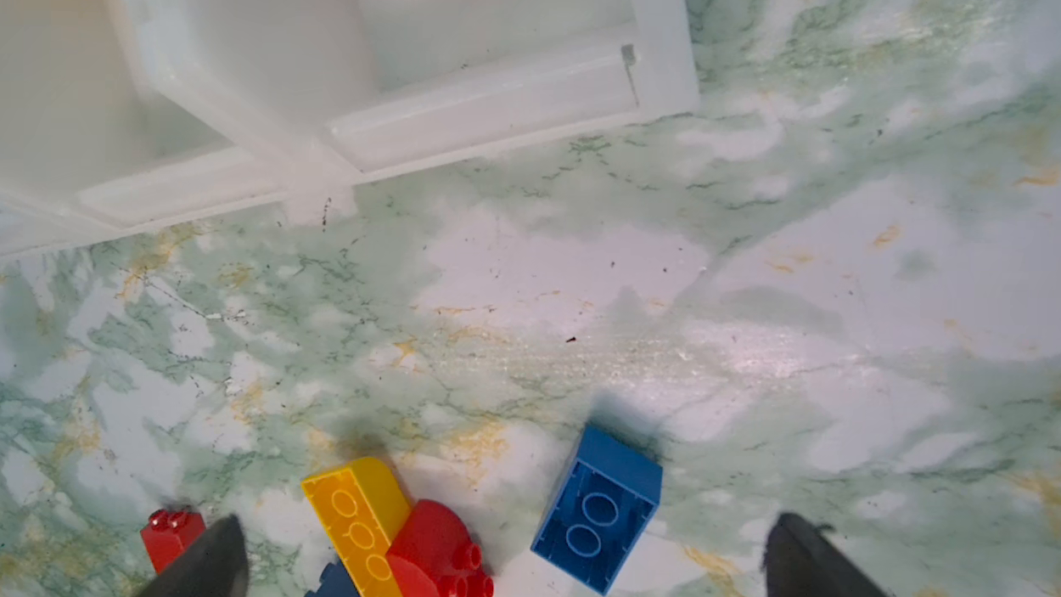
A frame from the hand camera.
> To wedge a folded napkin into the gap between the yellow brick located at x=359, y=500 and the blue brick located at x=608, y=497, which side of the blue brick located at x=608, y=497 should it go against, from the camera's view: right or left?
left
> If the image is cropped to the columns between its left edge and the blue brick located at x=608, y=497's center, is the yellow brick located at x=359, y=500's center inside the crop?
yes
